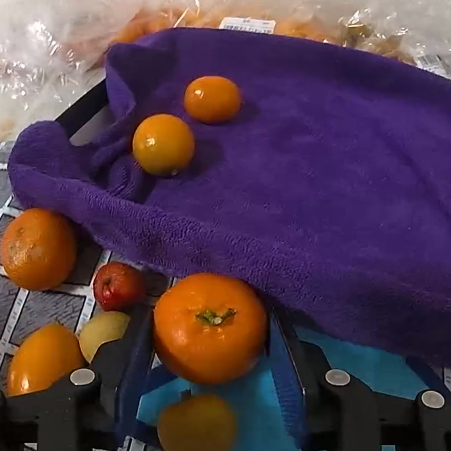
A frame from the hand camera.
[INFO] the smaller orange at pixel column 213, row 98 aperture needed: 3.7 cm
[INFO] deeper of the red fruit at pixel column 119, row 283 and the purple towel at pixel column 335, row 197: The purple towel
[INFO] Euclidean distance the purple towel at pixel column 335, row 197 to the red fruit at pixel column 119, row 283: 11.6 cm
